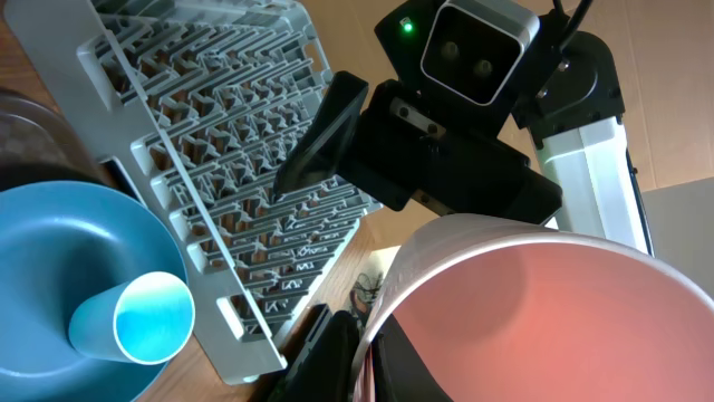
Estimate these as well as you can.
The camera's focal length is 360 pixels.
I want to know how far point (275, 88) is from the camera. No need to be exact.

The depth is 71 centimeters.

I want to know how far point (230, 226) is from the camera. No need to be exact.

The depth is 52 centimeters.

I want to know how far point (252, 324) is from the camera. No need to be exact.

The depth is 41 centimeters.

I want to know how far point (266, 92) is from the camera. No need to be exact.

The depth is 67 centimeters.

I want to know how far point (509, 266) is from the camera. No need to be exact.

The depth is 12 centimeters.

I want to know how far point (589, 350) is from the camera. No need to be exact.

The depth is 10 centimeters.

